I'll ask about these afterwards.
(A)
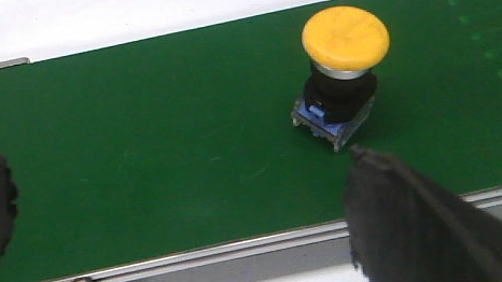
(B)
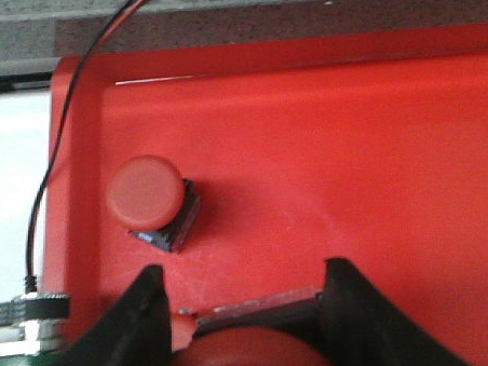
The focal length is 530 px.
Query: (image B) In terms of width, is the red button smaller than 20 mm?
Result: No
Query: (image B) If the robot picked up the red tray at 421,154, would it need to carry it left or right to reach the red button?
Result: Left
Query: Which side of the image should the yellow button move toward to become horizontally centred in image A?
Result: Left
